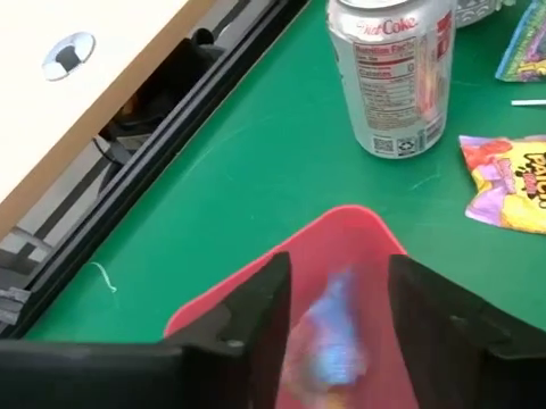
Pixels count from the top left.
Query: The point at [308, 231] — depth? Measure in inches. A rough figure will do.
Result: Close to 7 in.
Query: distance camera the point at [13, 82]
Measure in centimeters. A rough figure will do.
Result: It's about 46 cm away.
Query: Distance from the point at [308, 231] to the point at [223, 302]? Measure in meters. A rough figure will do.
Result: Estimated: 0.12 m.
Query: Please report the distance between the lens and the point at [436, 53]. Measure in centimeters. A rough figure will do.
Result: It's about 18 cm away.
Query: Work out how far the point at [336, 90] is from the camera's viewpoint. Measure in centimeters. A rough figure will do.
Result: About 31 cm.
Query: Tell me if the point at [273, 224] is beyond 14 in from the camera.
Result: no
